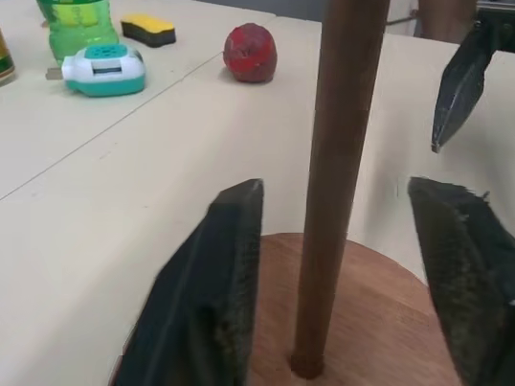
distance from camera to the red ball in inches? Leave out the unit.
14.6
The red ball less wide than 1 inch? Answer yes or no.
No.
